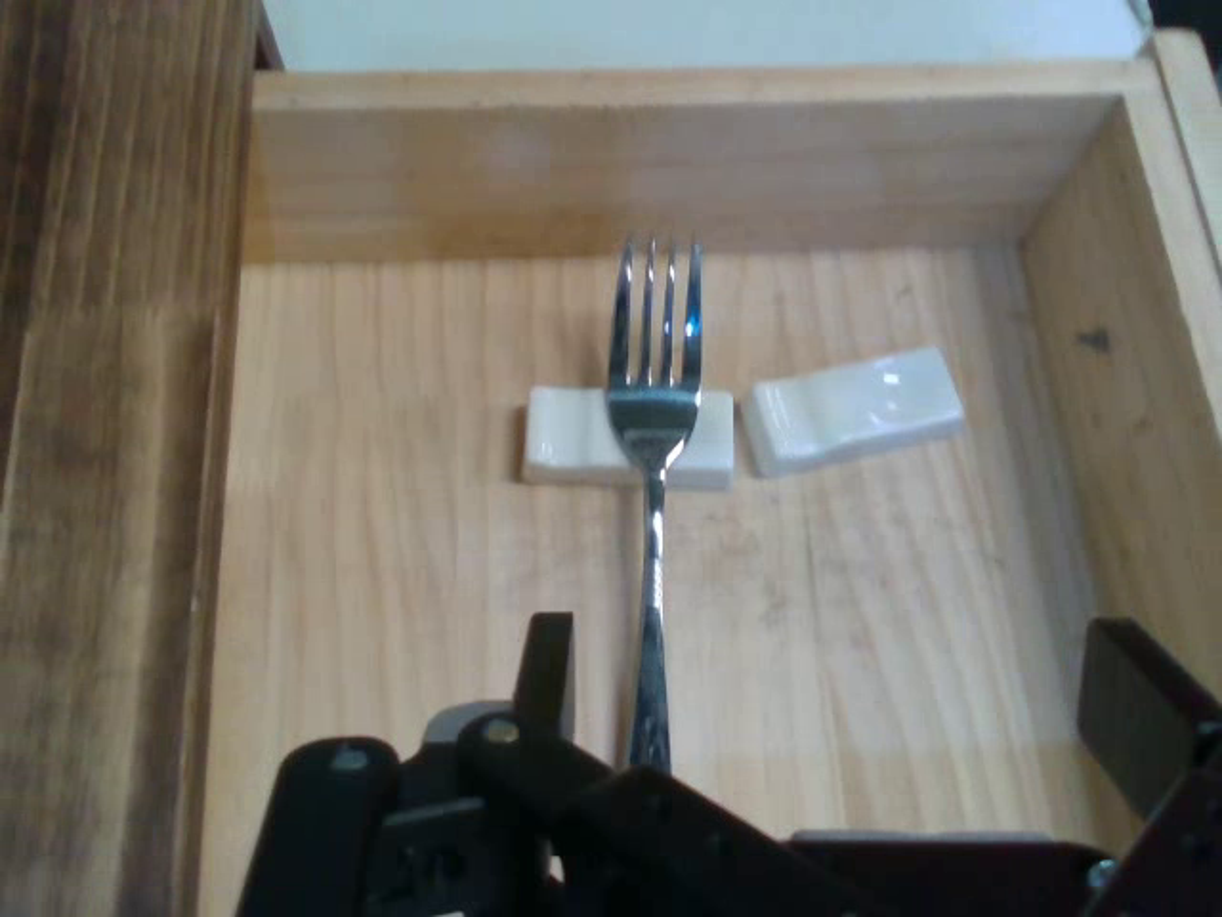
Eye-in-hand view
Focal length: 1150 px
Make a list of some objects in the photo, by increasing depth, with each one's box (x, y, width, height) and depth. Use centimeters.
1. silver metal fork: [605, 239, 98, 533]; 39.6 cm
2. wooden drawer: [202, 59, 1020, 854]; 39.6 cm
3. white ceramic chopstick rest: [523, 386, 210, 103]; 39.7 cm
4. white ceramic chopstick rest: [743, 348, 221, 130]; 40.8 cm

